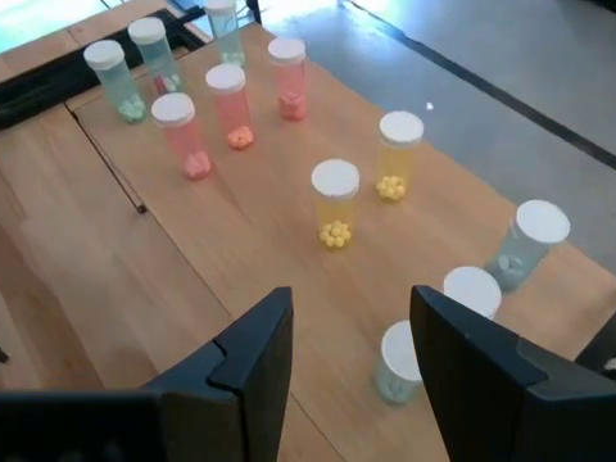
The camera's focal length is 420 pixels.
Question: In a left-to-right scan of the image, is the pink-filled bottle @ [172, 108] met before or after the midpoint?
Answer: Before

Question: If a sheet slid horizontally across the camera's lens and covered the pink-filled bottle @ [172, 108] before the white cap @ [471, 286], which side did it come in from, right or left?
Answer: Left

